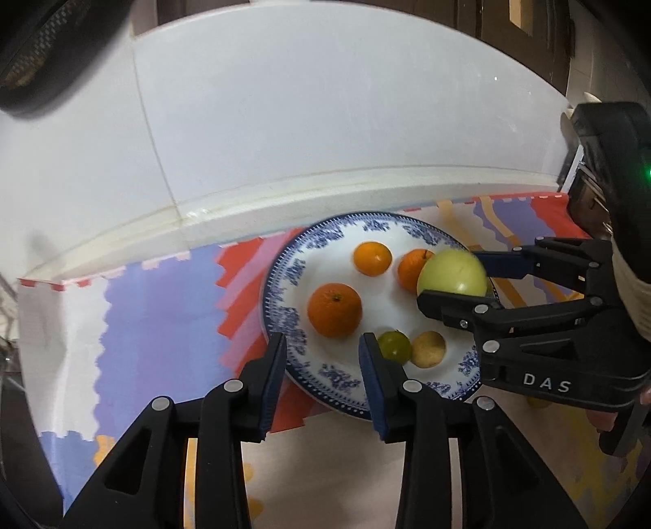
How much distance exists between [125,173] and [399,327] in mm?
296

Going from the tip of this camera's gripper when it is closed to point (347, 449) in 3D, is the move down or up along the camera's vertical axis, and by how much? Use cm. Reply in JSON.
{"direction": "down", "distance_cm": 8.1}

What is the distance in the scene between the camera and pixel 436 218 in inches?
11.26

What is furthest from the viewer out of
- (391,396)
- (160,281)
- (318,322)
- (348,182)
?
(348,182)

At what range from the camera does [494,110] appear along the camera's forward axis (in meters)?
0.219

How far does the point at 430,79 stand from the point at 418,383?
279mm

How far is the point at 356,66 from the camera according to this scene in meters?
0.167

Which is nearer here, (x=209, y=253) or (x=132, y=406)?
(x=132, y=406)

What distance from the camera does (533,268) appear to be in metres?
0.121

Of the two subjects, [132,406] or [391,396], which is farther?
[132,406]

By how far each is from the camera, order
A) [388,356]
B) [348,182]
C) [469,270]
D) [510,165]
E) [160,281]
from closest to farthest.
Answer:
[469,270] → [388,356] → [160,281] → [348,182] → [510,165]

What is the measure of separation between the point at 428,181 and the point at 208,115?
0.258 metres

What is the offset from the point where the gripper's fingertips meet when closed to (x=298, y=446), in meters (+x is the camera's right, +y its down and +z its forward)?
(-0.016, 0.079, 0.009)

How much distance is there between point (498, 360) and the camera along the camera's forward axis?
73mm

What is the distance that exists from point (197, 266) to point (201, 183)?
0.086 meters

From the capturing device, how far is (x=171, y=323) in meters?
0.200

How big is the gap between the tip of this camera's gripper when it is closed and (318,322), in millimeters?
45

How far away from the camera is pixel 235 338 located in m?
0.193

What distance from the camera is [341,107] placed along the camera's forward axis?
0.198 m

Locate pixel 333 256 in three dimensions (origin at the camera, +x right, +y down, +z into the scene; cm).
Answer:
(1.1, -1.9, 24.6)

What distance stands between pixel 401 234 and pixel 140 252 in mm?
295

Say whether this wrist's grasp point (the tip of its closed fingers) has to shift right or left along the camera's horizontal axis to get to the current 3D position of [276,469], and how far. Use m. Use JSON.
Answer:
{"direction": "left", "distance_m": 0.030}

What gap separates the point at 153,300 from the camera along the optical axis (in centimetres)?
21.3

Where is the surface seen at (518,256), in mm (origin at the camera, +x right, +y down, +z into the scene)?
(129, -13, 126)

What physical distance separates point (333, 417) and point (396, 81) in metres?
0.299

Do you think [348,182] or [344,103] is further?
[348,182]

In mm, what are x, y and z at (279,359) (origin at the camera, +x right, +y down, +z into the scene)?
(-18, 35, 100)
